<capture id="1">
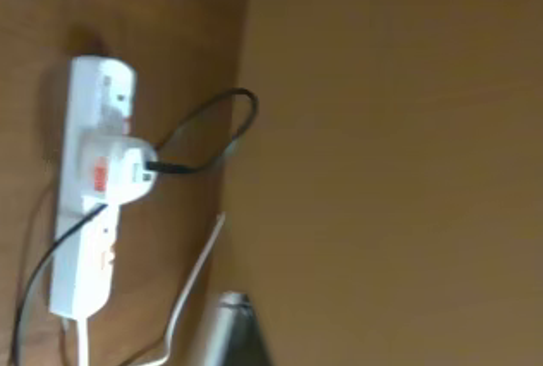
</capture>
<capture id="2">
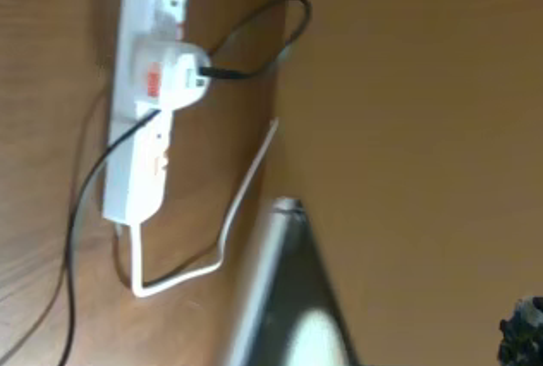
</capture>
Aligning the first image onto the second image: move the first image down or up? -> up
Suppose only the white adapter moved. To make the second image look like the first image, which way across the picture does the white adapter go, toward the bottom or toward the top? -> toward the bottom
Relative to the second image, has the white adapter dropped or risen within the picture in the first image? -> dropped
